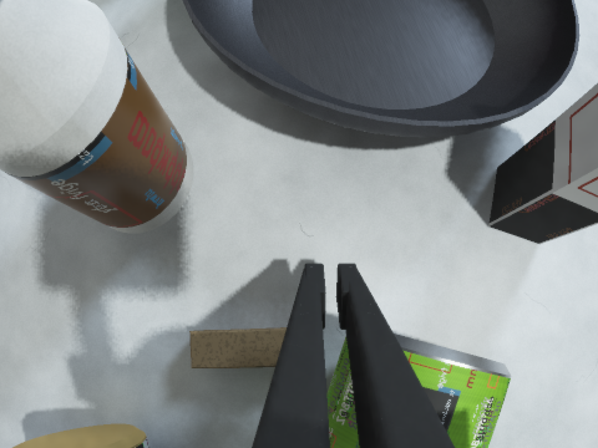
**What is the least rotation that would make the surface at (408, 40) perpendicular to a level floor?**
90 degrees

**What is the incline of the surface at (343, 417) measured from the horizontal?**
58 degrees

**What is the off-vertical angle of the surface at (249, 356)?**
90 degrees

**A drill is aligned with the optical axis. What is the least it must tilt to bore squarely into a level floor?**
13 degrees

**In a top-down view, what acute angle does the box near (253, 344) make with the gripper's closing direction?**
3 degrees

